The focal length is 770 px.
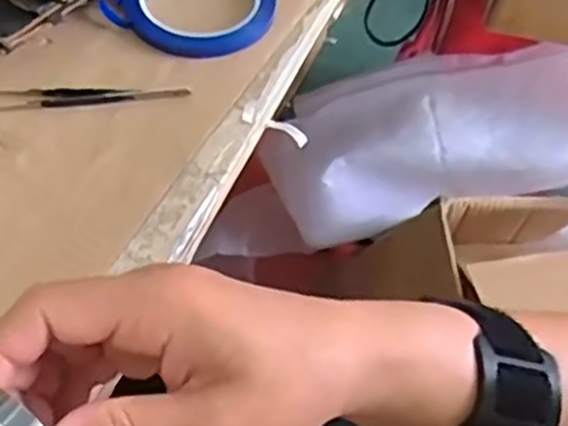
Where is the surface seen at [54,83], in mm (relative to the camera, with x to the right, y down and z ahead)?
(-140, -79, 454)

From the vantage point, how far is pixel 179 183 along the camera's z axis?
43.1cm

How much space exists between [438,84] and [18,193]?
687mm

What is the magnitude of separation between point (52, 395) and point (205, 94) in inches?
9.39

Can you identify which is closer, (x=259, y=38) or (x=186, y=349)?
(x=186, y=349)

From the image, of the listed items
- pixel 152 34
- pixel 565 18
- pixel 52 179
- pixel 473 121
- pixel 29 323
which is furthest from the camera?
pixel 473 121

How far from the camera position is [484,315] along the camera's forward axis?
0.32 meters

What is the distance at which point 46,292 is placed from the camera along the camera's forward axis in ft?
0.79

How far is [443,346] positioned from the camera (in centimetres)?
29.5

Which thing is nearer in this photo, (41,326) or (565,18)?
(41,326)

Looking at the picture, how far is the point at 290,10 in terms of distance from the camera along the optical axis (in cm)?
51.9

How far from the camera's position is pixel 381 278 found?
38.98 inches

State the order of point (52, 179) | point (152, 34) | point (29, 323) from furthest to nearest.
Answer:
1. point (152, 34)
2. point (52, 179)
3. point (29, 323)

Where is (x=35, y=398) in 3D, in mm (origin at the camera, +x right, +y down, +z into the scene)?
(-85, 64, 261)

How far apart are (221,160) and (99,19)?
138mm

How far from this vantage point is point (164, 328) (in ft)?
0.80

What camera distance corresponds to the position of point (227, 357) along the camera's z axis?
0.24 m

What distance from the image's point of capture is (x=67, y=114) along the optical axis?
44.1 cm

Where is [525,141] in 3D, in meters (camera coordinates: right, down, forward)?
(0.290, -0.089, 0.978)

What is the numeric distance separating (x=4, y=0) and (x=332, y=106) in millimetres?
641

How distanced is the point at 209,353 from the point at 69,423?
4.7 centimetres

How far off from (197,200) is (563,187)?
2.244 ft

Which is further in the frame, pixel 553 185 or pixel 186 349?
pixel 553 185
